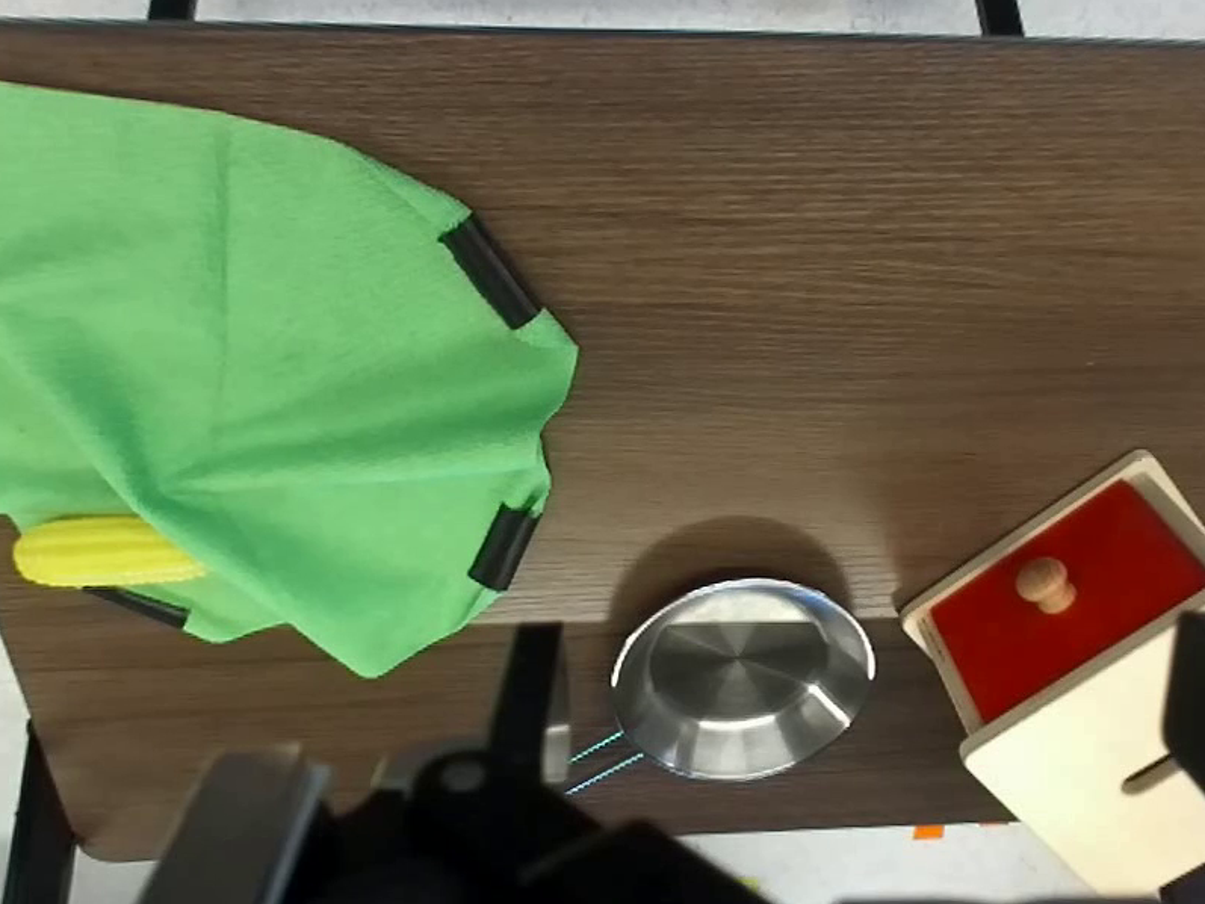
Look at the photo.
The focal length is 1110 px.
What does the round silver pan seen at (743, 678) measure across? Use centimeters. 13.6 centimeters
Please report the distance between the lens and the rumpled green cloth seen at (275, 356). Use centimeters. 46.1 centimeters
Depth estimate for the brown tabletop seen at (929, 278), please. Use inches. 18.5 inches
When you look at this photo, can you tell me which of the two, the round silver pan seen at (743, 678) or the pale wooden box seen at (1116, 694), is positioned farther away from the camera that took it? the round silver pan
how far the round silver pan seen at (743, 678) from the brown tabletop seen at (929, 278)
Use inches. 9.3 inches
